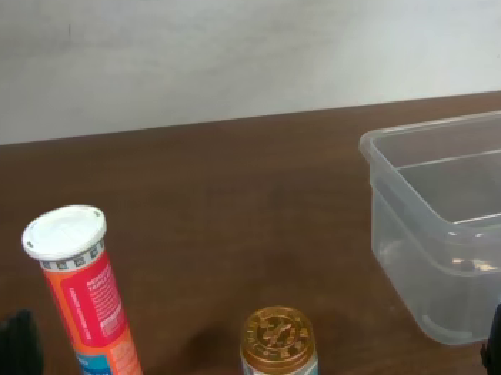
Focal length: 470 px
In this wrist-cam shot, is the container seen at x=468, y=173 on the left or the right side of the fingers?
Right
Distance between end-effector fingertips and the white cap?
Approx. 0.133 metres
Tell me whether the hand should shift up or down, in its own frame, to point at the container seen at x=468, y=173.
Down
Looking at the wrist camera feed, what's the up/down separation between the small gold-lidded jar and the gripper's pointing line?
Down by 0.115 metres
